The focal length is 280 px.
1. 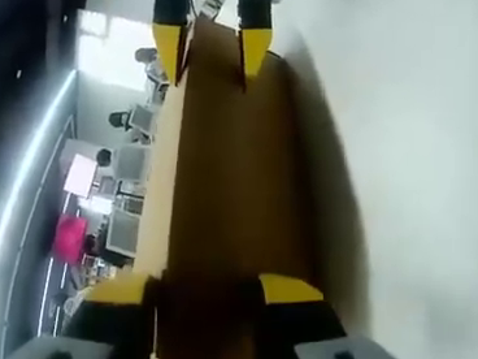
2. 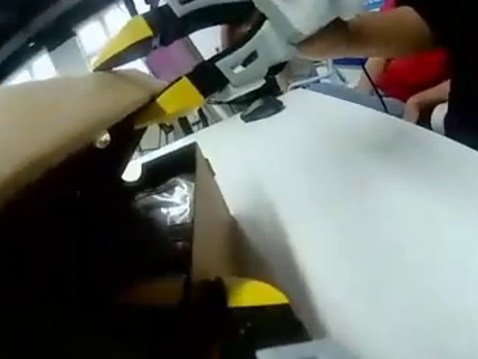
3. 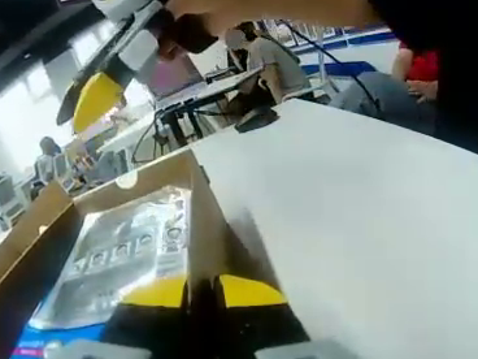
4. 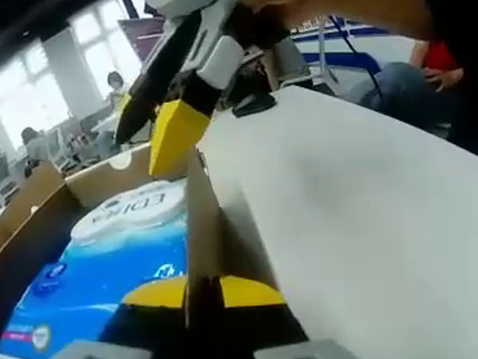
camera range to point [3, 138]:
10.6 feet.
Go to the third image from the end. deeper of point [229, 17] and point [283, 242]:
Point [283, 242].
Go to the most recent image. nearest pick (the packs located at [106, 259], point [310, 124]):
The packs located at [106, 259].
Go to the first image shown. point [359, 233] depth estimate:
0.4 feet.
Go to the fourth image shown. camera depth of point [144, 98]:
0.7 feet.
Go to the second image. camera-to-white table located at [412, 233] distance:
0.6 feet.
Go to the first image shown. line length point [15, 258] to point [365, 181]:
16.6 feet.
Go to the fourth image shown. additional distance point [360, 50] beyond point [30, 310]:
6.4 feet.
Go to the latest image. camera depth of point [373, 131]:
1.0 feet.
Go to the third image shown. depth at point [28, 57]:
9.5 feet.
